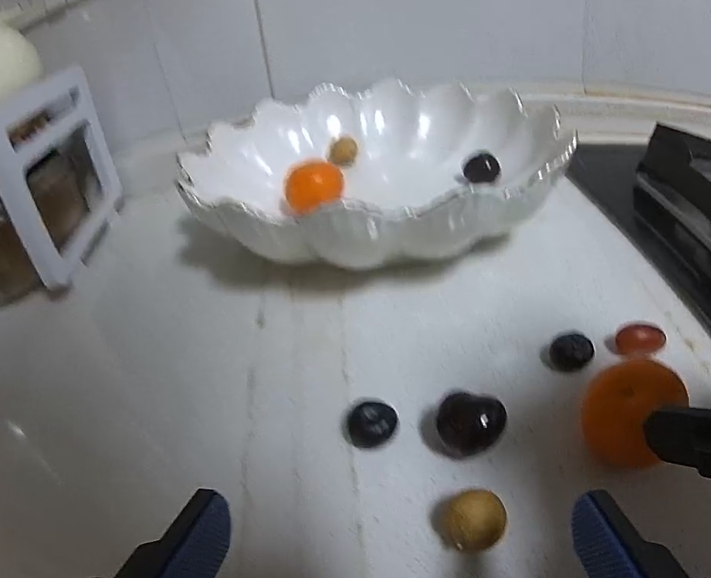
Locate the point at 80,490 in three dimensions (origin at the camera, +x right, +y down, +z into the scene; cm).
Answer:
(-14.1, 9.4, 19.4)

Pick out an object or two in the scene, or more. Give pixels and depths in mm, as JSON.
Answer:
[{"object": "white scalloped bowl", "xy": [506, 211], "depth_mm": 251}, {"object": "dark cherry", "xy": [468, 422], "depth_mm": 175}, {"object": "tan longan", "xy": [475, 518], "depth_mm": 142}]

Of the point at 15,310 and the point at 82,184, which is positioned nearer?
the point at 15,310

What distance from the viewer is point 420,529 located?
16.1 cm

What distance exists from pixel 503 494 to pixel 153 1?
20.01 inches

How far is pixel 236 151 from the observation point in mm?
381

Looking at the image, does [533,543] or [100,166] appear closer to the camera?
[533,543]

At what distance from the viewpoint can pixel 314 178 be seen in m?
0.338

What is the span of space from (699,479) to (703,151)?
29.2 centimetres

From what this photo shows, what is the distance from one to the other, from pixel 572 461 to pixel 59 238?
429mm

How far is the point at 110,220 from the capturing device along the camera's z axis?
1.461 ft

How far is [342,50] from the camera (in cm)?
43.9

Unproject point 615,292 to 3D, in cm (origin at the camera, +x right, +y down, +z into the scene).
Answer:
(15.6, -0.2, 25.5)

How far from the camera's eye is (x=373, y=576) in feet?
0.484

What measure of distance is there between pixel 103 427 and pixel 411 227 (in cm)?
19.6

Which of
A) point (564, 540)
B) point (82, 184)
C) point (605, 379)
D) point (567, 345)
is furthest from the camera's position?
point (82, 184)

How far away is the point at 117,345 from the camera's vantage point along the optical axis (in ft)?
0.924

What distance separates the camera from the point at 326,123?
43.5 centimetres
